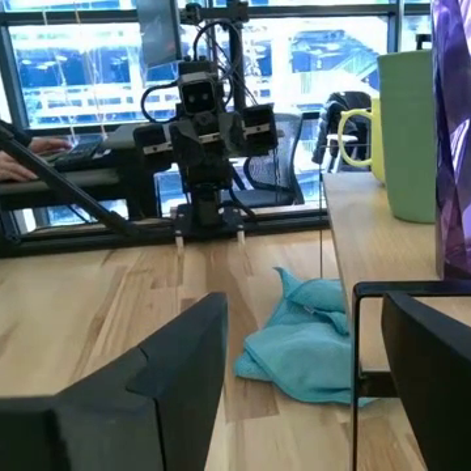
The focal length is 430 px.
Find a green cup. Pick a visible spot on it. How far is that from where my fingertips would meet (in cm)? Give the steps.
Where the fingertips would meet: pixel (310, 309), depth: about 10.9 cm
Green cup: pixel (406, 69), depth: about 28.7 cm
Forward = object depth - fingertip depth = 28.7 - 10.9 = 17.8 cm
Right of the fingertips: about 8.2 cm
Down from the fingertips: about -13.1 cm
Straight-line distance = sqrt(forward^2 + right^2 + down^2) = sqrt(17.8^2 + 8.2^2 + (-13.1)^2) = 23.6 cm
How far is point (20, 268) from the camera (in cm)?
67.9
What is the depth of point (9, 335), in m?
0.48
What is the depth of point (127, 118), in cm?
362.6
